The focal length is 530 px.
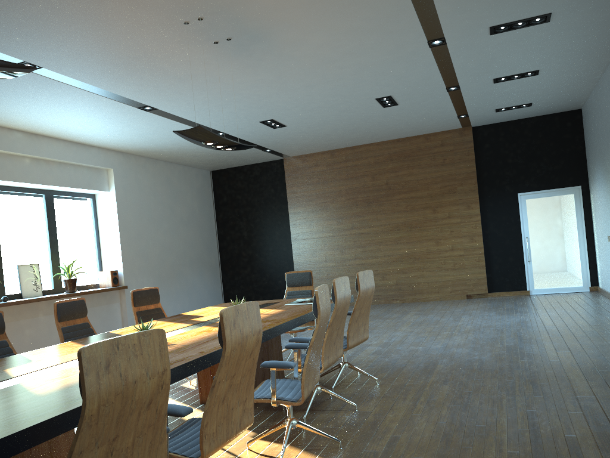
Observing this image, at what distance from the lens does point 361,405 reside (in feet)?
14.9

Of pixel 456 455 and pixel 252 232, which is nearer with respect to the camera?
pixel 456 455

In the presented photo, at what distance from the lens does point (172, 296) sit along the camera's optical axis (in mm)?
11738

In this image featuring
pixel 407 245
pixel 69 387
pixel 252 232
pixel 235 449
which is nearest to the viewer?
pixel 69 387

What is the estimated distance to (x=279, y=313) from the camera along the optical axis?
510cm

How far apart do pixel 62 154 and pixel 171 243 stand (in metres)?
3.34

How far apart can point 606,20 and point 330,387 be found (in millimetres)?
5296

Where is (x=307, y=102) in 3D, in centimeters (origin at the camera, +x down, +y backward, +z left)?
(-239, -834, -4)

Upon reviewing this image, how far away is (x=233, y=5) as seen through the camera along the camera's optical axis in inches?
193

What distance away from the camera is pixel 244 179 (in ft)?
44.1

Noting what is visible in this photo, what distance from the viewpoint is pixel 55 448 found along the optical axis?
2904 millimetres

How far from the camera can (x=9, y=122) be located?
7.87m

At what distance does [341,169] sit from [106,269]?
5.67 meters

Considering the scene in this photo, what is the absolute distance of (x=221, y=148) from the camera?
5.51m

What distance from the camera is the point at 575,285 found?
10874 millimetres

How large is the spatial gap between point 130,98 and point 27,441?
6.16 metres

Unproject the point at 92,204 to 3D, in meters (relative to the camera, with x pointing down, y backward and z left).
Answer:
(-0.96, -10.40, 4.18)

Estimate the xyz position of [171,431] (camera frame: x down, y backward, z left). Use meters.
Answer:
(1.02, -3.03, 0.76)

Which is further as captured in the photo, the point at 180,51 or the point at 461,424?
the point at 180,51

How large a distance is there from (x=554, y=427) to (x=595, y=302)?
651 cm

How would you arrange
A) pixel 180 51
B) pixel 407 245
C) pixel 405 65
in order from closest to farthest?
pixel 180 51, pixel 405 65, pixel 407 245

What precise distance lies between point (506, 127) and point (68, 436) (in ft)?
34.8

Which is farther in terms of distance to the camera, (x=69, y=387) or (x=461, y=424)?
(x=461, y=424)
